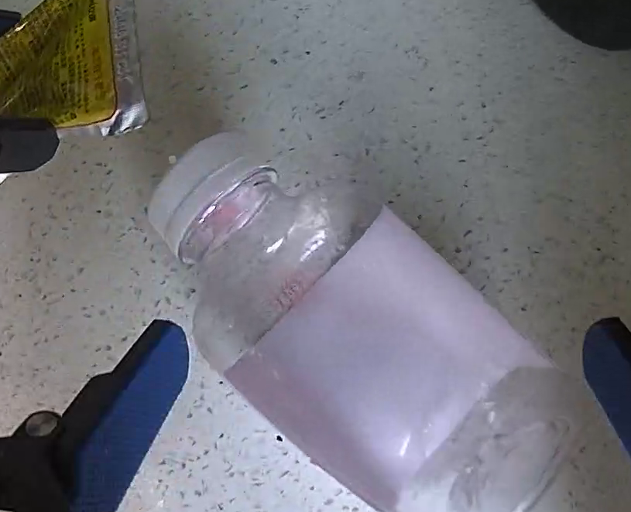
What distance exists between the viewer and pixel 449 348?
0.11 meters

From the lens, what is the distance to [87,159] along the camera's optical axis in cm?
16.4

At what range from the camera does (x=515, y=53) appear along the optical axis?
175 mm

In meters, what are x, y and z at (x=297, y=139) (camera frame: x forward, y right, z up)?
(0.166, -0.007, 0.042)

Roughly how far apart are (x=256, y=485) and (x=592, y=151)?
0.18 metres

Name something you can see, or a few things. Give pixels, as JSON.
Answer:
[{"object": "clear plastic bottle", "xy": [377, 340]}]

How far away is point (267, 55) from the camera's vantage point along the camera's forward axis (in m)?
0.17

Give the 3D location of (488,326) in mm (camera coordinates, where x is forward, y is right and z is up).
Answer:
(114, 43, -19)

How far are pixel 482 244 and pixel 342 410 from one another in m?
0.09

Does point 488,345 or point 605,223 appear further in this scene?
point 605,223

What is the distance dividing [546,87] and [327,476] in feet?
0.57

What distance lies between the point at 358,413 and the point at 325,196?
0.08m

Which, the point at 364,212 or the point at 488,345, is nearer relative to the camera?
the point at 488,345

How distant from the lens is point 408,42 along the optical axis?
17.4cm

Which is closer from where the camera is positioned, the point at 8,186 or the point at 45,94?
the point at 45,94

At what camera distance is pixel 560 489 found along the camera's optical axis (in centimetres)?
14.3

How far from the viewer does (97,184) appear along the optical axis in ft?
0.53

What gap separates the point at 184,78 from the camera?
171mm
